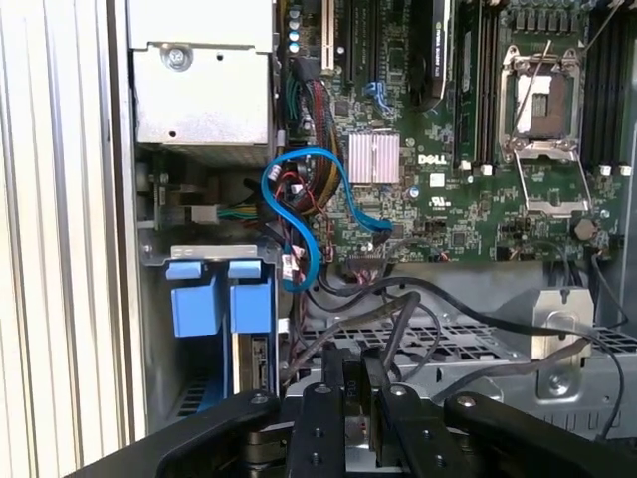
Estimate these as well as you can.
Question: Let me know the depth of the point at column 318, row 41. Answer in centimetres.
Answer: 32

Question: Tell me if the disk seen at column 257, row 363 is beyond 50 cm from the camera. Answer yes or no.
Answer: no

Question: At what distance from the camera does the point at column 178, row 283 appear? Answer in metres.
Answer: 0.21

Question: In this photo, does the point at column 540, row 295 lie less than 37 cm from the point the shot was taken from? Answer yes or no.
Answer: yes

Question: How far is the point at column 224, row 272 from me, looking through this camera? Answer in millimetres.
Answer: 227

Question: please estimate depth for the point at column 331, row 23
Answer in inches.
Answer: 12

